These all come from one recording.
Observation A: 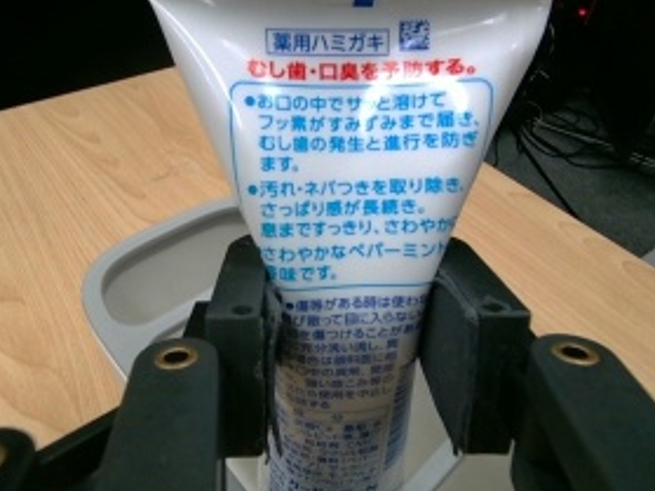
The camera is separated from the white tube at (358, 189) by 79 millimeters.
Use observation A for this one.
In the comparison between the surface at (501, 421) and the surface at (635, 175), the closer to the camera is the surface at (501, 421).
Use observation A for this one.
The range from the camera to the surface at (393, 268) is 84 millimeters.
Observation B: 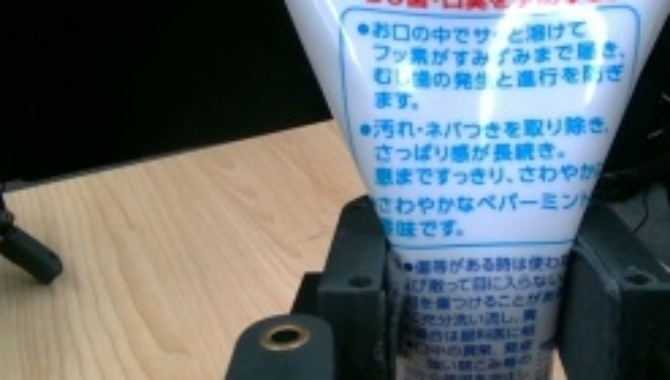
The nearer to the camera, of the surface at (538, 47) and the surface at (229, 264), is the surface at (538, 47).
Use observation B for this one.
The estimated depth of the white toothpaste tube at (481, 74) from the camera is 75 millimeters.
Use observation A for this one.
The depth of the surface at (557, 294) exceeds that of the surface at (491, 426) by 248 millimeters.
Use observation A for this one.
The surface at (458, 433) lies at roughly 80 millimeters from the camera.
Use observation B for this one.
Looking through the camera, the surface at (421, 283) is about 84 millimeters away.
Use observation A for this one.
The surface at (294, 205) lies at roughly 79 millimeters from the camera.
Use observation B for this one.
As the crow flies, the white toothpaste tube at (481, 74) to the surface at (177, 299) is 364 millimeters.
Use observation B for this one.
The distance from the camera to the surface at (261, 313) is 398 millimeters.
